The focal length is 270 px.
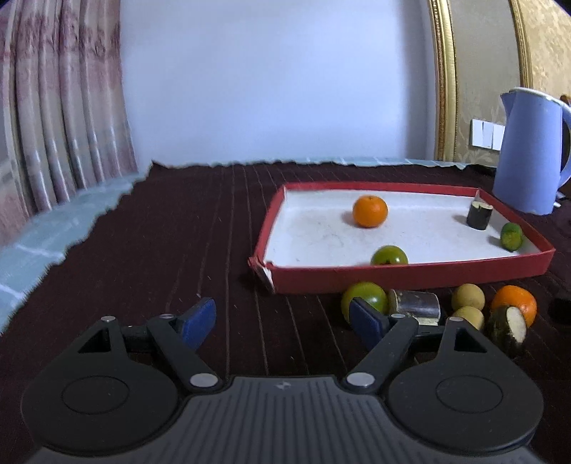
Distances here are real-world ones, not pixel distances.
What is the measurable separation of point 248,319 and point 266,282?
0.032 metres

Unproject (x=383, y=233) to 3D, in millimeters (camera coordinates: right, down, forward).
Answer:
(115, -4, 293)

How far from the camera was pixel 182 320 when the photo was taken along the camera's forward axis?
100 mm

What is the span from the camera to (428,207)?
13.68 inches

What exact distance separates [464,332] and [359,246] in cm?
20.0

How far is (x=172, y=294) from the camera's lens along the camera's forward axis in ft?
0.727

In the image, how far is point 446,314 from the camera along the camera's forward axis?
0.176 meters

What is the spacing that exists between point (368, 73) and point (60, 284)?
956 mm

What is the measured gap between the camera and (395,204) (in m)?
0.354

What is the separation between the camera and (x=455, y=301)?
171 millimetres

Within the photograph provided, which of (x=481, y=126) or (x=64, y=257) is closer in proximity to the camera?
(x=64, y=257)

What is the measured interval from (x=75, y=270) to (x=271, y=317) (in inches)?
10.05

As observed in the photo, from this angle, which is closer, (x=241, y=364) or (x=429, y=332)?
(x=429, y=332)

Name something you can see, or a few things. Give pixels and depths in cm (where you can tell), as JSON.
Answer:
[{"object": "green fruit", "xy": [389, 255], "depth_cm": 20.2}, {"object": "red tray", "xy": [410, 277], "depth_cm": 19.3}, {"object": "dark-skinned white-fleshed slice", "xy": [509, 327]}, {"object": "dark striped cloth", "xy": [161, 250], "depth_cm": 29.3}]

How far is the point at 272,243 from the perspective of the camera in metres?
0.266

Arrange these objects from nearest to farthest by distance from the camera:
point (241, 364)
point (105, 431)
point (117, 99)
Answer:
point (105, 431), point (241, 364), point (117, 99)

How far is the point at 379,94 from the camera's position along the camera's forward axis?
2.501 feet

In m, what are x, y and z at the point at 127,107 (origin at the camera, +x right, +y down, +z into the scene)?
(-0.683, -0.568, 0.926)
